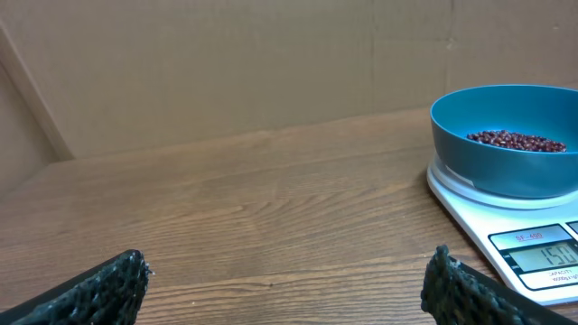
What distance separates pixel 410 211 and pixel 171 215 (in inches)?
12.51

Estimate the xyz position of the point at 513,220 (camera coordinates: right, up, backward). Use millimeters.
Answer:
(215, -55, -280)

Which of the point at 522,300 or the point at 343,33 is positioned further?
the point at 343,33

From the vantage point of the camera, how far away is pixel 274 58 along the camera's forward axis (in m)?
0.56

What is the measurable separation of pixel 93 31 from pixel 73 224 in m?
0.34

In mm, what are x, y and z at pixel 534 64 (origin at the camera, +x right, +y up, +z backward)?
(482, 196, -575)

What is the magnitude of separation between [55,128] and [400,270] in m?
0.71

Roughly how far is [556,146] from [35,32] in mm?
806

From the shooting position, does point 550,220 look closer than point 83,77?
Yes

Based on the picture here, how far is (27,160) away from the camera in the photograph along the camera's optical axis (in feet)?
1.96

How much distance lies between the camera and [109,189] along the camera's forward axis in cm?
50.7

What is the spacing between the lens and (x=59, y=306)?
61 millimetres

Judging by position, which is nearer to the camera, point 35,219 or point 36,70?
point 35,219

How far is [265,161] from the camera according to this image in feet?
1.66

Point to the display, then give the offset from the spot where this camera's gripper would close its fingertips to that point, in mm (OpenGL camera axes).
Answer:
(552, 257), offset (224, -47, -152)

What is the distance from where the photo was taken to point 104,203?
0.47 m

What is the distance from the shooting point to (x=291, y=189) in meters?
0.42

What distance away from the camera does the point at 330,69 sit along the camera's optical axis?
0.57m
